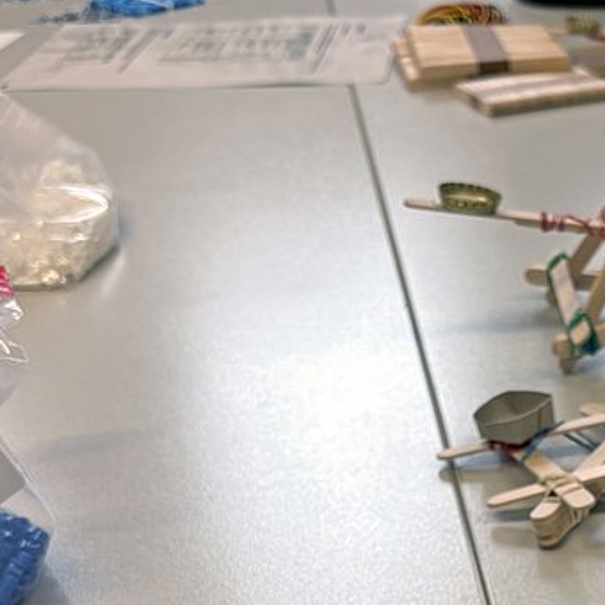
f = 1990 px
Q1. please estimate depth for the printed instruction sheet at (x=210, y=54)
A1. Roughly 53.8 in

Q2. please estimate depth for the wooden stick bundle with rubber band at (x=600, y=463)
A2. Roughly 34.7 in

